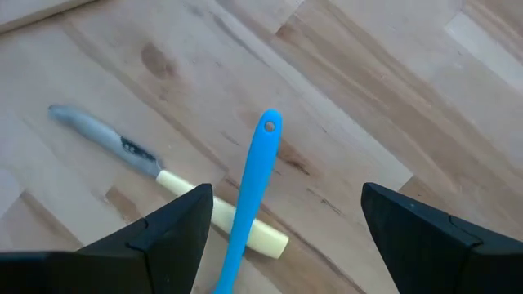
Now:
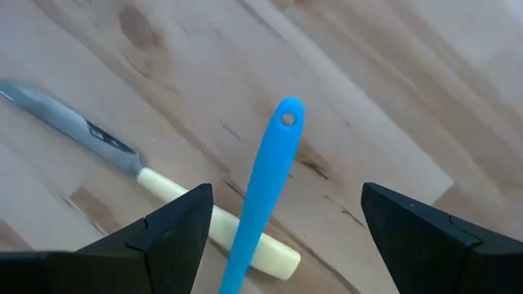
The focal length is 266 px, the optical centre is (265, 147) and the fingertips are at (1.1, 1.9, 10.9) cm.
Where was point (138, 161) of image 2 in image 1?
[157, 164]
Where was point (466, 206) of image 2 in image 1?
[425, 194]
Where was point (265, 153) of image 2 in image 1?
[253, 153]
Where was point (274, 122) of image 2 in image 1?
[259, 129]
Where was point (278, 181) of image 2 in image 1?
[264, 178]
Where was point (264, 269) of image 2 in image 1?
[258, 249]
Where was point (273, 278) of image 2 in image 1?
[266, 258]
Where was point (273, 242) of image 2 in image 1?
[265, 227]
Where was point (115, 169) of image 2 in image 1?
[139, 171]
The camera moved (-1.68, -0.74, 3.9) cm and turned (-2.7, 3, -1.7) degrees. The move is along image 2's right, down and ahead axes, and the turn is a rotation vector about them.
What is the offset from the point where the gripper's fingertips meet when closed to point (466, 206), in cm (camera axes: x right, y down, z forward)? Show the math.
Same point in image 1: (425, 194)
Lens distortion: small
Without the rotation = (425, 194) rotated by (2.7, -3, 1.7) degrees = (404, 184)
Parallax in x = 404 − 466 = -62 px
Pixels from centre = 404 − 265 = 139 px
Depth = (focal length × move right − pixels from centre × move ahead) ÷ parallax = (266 × (-1.68) − 139 × 3.9) ÷ (-62) = (-446.88 − 542.1) ÷ (-62) = -988.98 ÷ (-62) = 16.0 cm
Right of the camera ≈ 12.3 cm
Down from the camera ≈ 3.6 cm
Offset = (right, down, depth) − fingertips = (12.3, 3.6, 16.0) − (1.1, 1.9, 10.9) = (11.2, 1.7, 5.1) cm
Between the fingers? no
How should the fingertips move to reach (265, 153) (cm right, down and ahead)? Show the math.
Same point in image 1: (253, 153)
Lens distortion: small
Without the rotation = (253, 153) rotated by (2.7, -3, 1.7) degrees = (239, 140)
Parallax in x = 239 − 265 = -26 px
Pixels from centre = 239 − 265 = -26 px
Depth = (focal length × move right − pixels from centre × move ahead) ÷ parallax = (266 × (-1.68) − (-26) × 3.9) ÷ (-26) = (-446.88 − (-101.4)) ÷ (-26) = -345.48 ÷ (-26) = 13.3 cm
Right of the camera = (x − centre x) × depth ÷ focal length = (265 − 265) × 13.3 ÷ 266 = 0.0 cm
Down from the camera = (y − centre y) × depth ÷ focal length = (153 − 147) × 13.3 ÷ 266 = 0.3 cm
Offset = (right, down, depth) − fingertips = (0.0, 0.3, 13.3) − (1.1, 1.9, 10.9) = (-1.1, -1.6, 2.4) cm
Between the fingers? no
